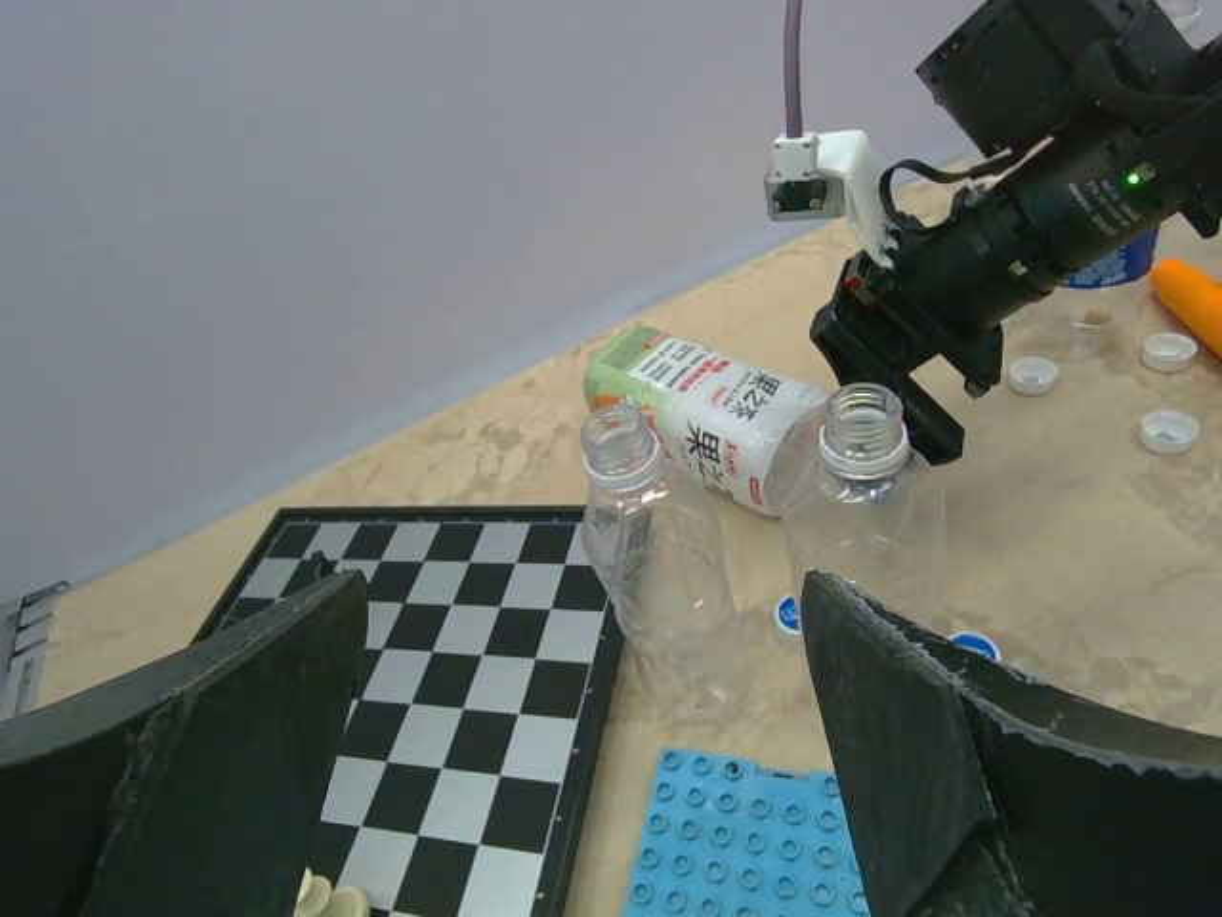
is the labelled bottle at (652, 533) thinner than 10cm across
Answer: yes
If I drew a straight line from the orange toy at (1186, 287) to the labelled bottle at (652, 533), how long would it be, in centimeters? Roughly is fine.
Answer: about 48cm
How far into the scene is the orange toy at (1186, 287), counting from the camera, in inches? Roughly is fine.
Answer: about 21in
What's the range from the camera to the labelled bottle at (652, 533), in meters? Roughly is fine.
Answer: about 0.30m
